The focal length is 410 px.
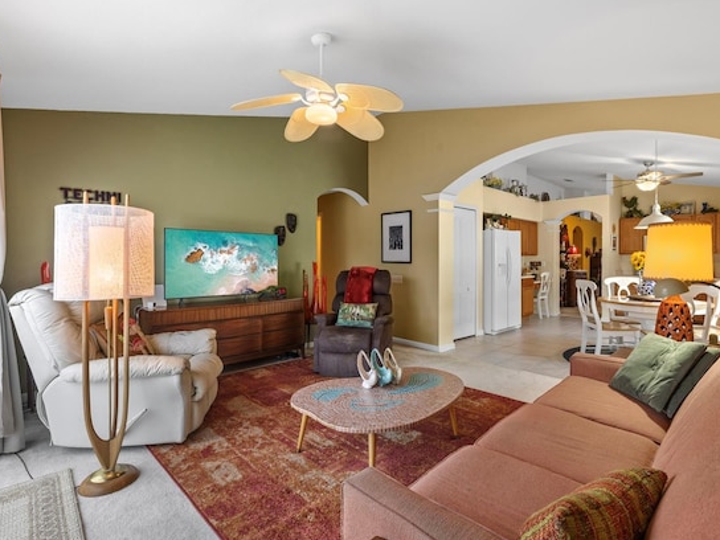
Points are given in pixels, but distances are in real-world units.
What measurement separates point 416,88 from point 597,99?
5.59ft

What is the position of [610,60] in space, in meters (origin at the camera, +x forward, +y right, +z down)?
(2.87, 1.82, -1.52)

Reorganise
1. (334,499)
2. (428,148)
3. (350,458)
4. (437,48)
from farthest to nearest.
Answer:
(428,148) > (437,48) > (350,458) > (334,499)

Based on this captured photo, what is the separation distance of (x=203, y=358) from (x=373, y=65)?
8.78 ft

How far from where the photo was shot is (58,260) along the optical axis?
1.98m

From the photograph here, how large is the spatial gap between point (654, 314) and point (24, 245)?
5.90 metres

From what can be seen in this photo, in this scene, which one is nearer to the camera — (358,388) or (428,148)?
(358,388)

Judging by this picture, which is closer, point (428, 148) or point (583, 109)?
point (583, 109)

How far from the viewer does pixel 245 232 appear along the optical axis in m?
4.87

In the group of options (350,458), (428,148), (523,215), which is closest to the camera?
(350,458)

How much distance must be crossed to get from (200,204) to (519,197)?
18.3 feet

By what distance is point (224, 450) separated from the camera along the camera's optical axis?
8.32 feet

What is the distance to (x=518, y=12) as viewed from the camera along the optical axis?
7.76ft

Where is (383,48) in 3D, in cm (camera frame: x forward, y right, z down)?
(298, 17, -163)

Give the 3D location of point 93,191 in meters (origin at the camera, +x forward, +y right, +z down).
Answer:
(3.96, -2.53, -0.75)

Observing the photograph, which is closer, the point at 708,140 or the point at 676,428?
the point at 676,428

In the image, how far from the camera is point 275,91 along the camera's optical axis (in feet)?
12.4

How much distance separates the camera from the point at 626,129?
361cm

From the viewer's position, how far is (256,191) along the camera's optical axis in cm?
504

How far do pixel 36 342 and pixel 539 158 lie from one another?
22.3 ft

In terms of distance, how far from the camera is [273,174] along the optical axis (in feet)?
17.0

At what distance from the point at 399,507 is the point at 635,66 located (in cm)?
345

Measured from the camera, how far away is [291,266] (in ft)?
17.6
